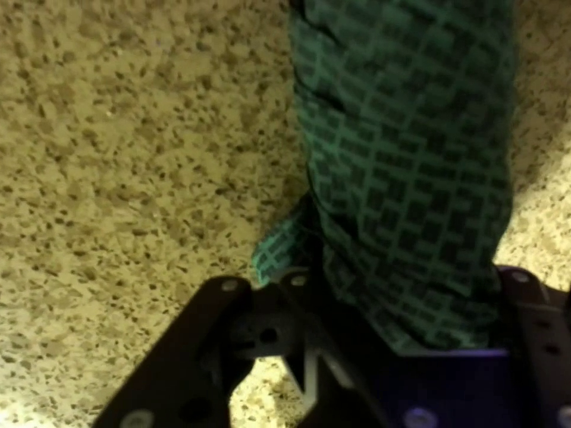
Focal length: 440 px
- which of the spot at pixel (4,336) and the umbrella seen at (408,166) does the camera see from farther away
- The spot at pixel (4,336)
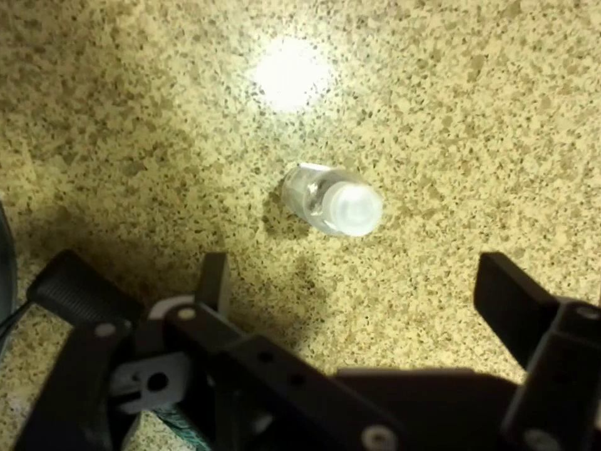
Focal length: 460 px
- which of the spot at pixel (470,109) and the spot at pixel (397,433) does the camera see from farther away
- The spot at pixel (470,109)
